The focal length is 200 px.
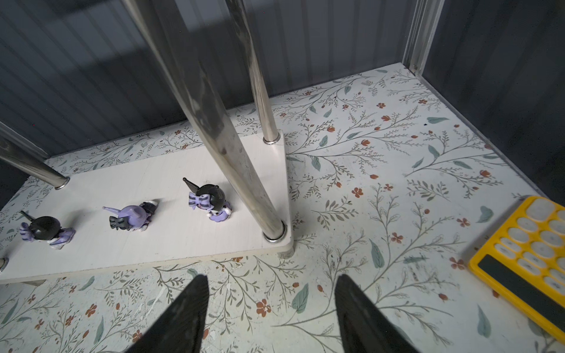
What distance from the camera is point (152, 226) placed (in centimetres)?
29.0

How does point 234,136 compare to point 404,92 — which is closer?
point 234,136

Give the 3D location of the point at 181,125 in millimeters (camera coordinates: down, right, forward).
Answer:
(-125, -260, 569)

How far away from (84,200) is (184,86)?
1.375 ft

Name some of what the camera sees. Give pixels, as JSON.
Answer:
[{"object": "yellow calculator", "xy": [526, 254]}]

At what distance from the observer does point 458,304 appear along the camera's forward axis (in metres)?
0.211

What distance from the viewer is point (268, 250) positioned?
0.236 m

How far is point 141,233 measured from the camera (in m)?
0.289

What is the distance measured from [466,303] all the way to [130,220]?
405 millimetres

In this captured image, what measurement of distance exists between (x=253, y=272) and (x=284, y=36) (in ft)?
1.553

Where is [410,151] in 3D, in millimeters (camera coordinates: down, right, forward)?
(-32, 233, 334)

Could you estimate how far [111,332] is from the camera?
0.922 ft

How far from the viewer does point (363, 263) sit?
255mm

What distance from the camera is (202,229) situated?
0.876ft

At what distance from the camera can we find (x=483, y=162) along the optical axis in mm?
292

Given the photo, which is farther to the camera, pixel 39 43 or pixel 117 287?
pixel 39 43

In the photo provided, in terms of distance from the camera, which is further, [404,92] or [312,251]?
[404,92]

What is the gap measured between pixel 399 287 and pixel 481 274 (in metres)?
0.079
